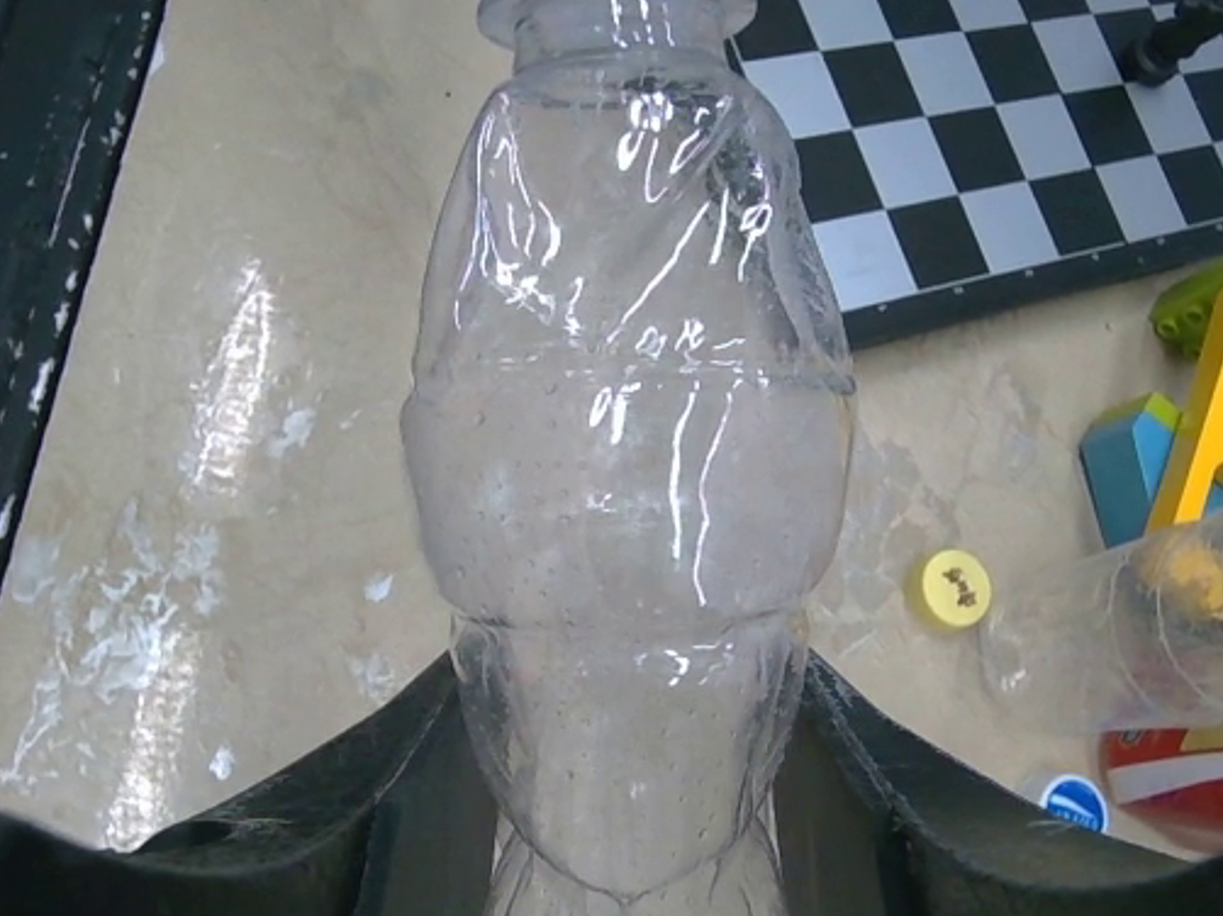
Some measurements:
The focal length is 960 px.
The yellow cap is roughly three centimetres across.
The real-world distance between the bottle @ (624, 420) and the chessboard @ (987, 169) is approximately thirty-six centimetres.
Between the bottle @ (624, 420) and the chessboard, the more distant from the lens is the chessboard.
